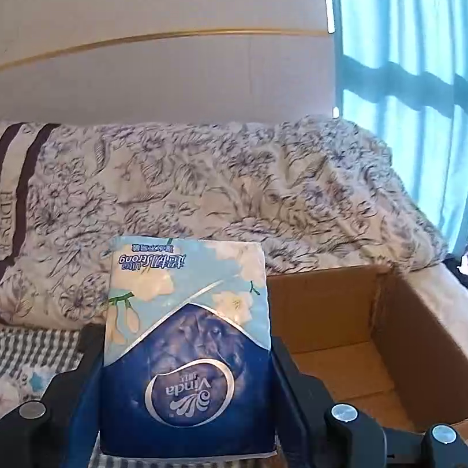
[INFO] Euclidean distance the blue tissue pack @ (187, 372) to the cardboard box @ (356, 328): 48.3 cm
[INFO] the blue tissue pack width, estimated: 4.9 cm
